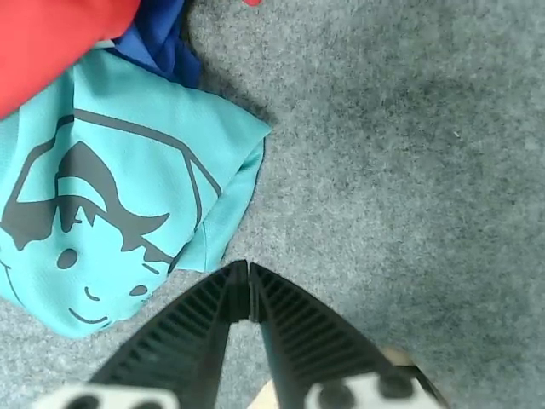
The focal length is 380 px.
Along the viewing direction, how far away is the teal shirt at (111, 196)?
The teal shirt at (111, 196) appears at a camera distance of 18.1 cm.
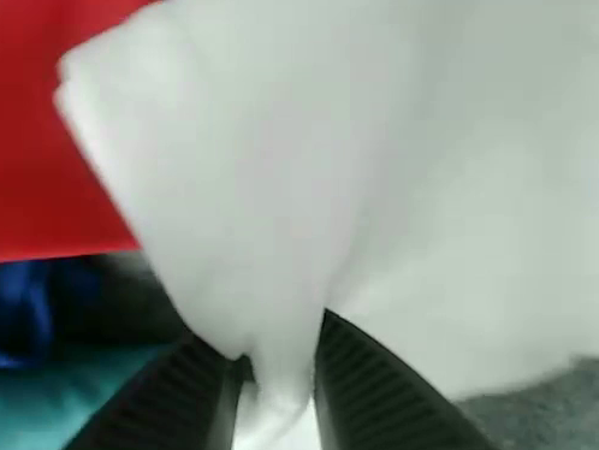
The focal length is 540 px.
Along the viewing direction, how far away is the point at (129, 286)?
The point at (129, 286) appears at a camera distance of 18.3 cm.
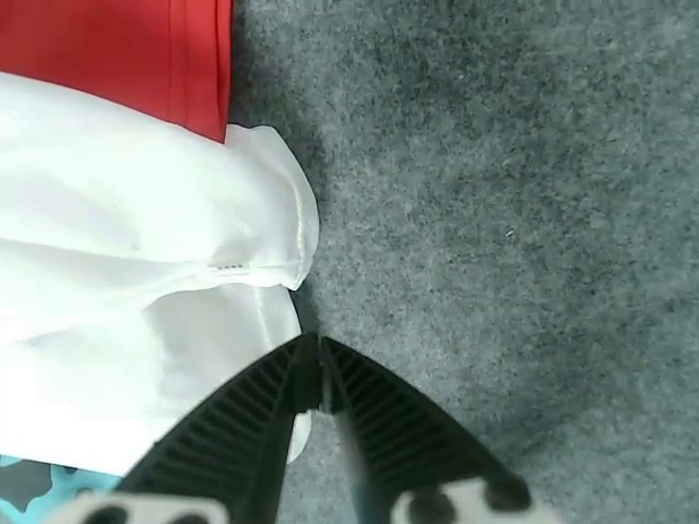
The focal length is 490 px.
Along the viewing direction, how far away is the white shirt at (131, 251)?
The white shirt at (131, 251) appears at a camera distance of 14.8 cm.
